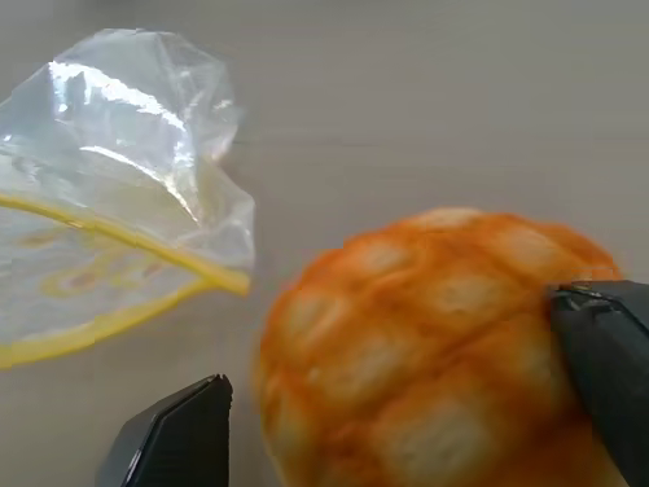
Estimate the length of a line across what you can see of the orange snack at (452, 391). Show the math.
Physical span ~ 5.7 cm
Endpoints: (262, 430), (561, 370)
Span in pixels = sqrt((561 - 262)**2 + (430 - 370)**2) = 305 px
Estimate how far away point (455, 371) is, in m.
0.087
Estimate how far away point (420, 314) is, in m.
0.092
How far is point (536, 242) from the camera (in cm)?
10.5
